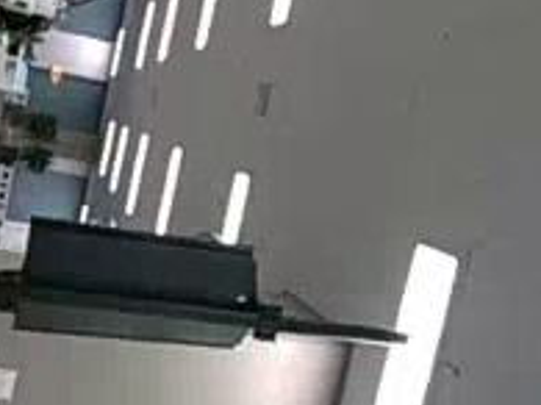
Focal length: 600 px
Prompt: whats closer to the camera the spot at column 320, row 309 or the spot at column 34, row 309
Response: spot at column 34, row 309

Prompt: Now find how far the spot at column 342, row 209 is from the spot at column 298, row 95. Measure in m.
Response: 1.03

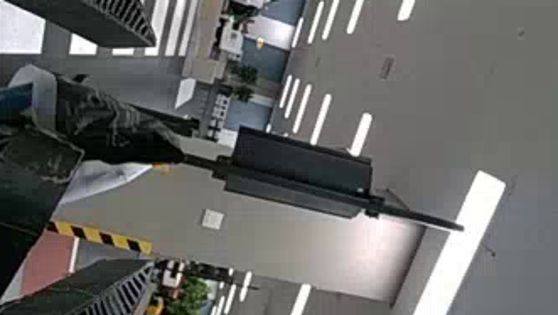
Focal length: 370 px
Prompt: whats closer to the camera the spot at column 423, row 265 or the spot at column 364, row 53
Response: spot at column 423, row 265

Prompt: Now find how far the spot at column 334, row 263 is from the spot at column 445, row 172. Measure in m.
Response: 1.03

